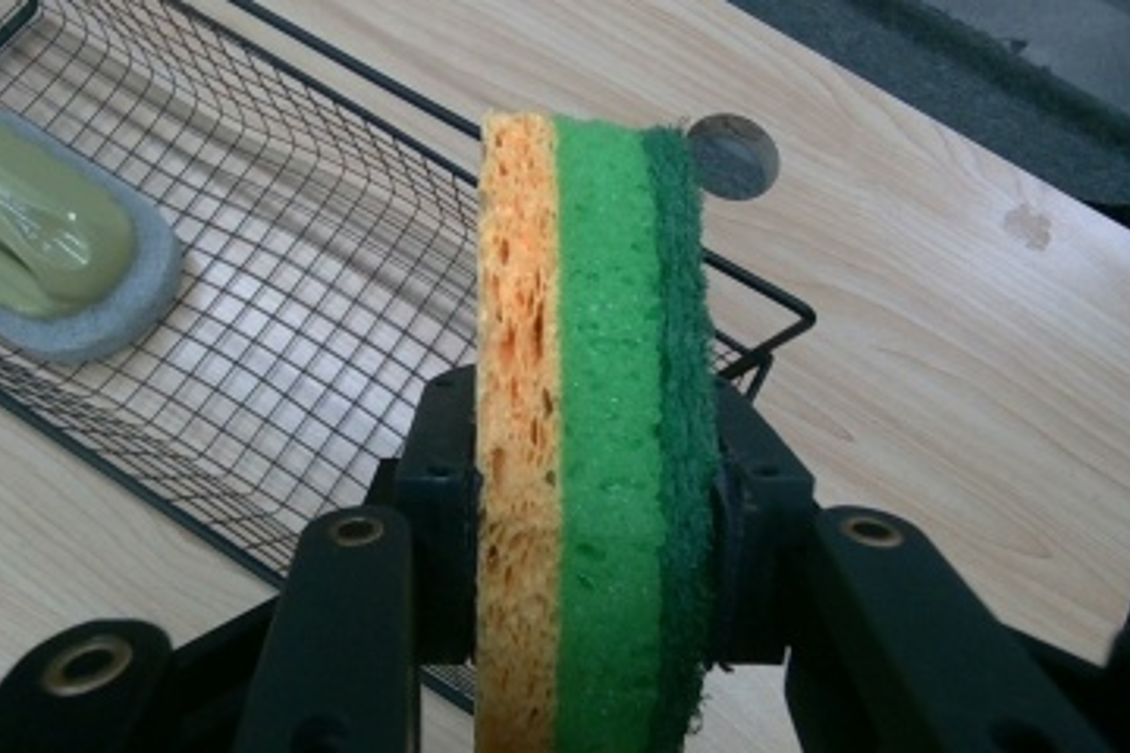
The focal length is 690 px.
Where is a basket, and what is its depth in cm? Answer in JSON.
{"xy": [243, 415], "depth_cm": 28.4}
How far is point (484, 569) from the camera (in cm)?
7.3
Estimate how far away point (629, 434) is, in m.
0.07
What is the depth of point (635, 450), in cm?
7.4
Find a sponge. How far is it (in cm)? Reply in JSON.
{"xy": [594, 384], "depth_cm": 7.5}
